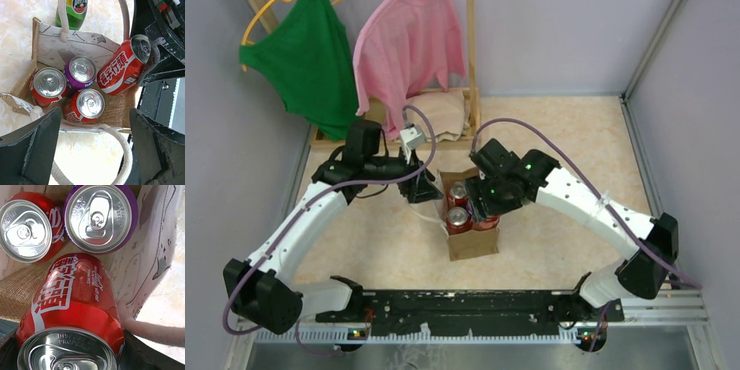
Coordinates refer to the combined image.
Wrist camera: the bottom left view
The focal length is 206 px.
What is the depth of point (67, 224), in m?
0.171
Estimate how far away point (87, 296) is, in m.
0.116
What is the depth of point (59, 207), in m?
0.185
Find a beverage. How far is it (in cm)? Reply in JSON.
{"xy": [67, 333], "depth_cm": 10.0}
